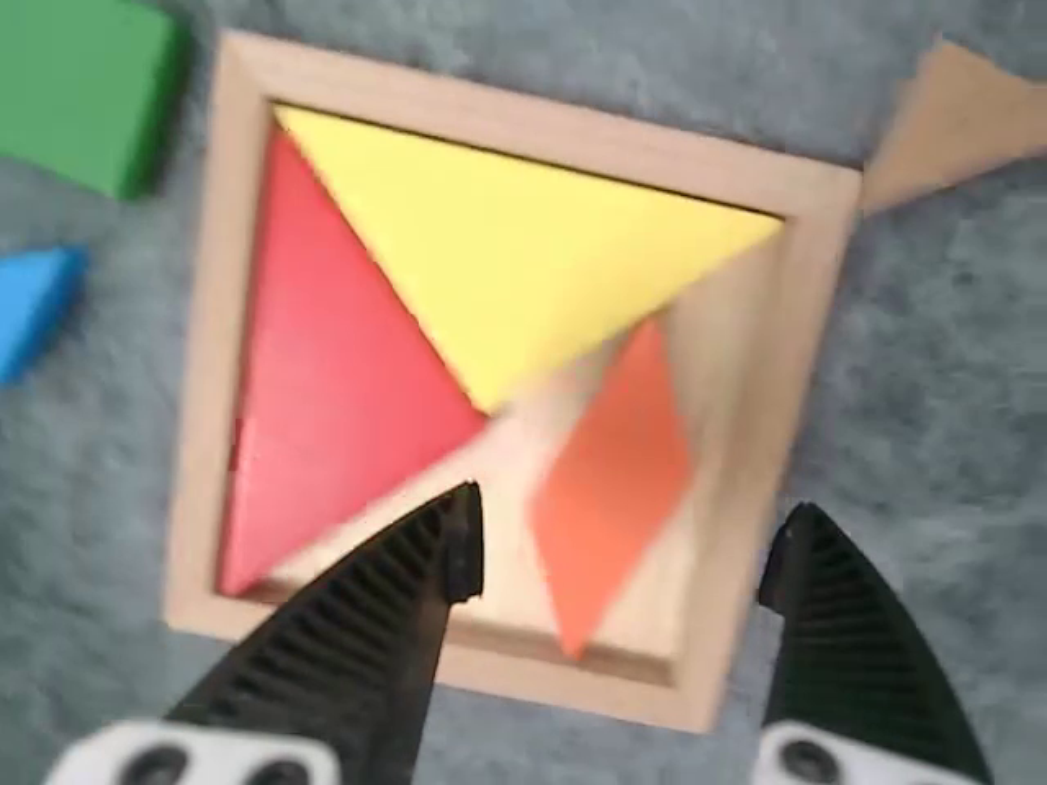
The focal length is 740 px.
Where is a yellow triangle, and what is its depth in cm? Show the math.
Position in the image: (509, 246)
Opposite edges: (473, 404), (529, 162)
Size in pixels = √((529 - 473)² + (404 - 162)²) = 248 px
Physical size ≈ 4.9 cm
Distance from the camera = focal length × physical size / size in pixels = 740 × 4.9 / 248 = 14.6 cm
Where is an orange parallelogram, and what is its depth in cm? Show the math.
Position in the image: (609, 481)
Opposite edges: (560, 457), (667, 519)
Size in pixels = √((667 - 560)² + (519 - 457)²) = 124 px
Physical size ≈ 2.6 cm
Distance from the camera = focal length × physical size / size in pixels = 740 × 2.6 / 124 = 15.5 cm
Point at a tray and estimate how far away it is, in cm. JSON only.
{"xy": [789, 411], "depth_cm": 15.1}
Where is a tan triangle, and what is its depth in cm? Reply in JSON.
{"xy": [957, 115], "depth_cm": 13.8}
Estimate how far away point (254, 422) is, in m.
0.156
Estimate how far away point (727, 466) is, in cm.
15.3
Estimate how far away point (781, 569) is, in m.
0.108
